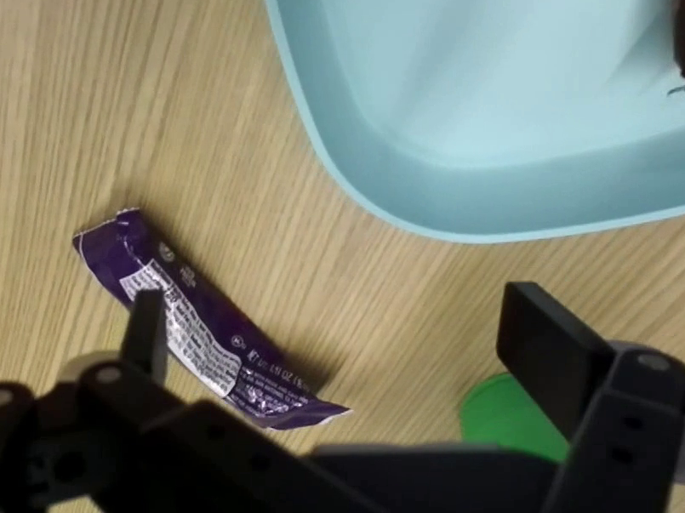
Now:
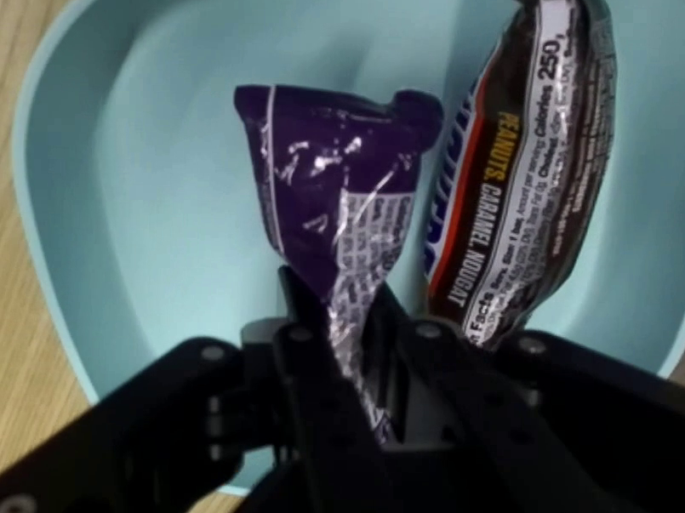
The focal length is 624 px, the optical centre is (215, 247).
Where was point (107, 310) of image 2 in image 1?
[322, 57]
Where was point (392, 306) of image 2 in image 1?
on the gripper
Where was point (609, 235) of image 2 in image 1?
out of view
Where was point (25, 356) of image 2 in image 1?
[230, 139]
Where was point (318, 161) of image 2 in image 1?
out of view
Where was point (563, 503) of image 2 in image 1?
on the gripper
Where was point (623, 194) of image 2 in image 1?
out of view
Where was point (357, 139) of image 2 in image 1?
out of view
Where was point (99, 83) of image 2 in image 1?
out of view
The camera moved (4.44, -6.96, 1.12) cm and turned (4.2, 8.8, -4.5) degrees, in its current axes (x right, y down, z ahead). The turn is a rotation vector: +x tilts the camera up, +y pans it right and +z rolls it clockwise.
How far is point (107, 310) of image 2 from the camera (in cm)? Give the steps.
Same point in image 1: (322, 57)
Lens distortion: small
Corrected for the turn = (322, 57) rotated by (-4.2, -8.8, 4.5) degrees = (236, 113)
Disparity in y = 113 - 310 = -197 px
Pixels from centre = 113 - 247 = -134 px
Depth = (focal length * move down - pixels from centre * move ahead) / disparity = (624 * (-6.96) - (-134) * 1.12) / (-197) = (-4343.04 - (-150.08)) / (-197) = -4192.96 / (-197) = 21.3 cm
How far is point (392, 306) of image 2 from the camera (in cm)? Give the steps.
Same point in image 1: it moves with the camera, so can't triangulate
Estimated depth ≈ 14.3 cm
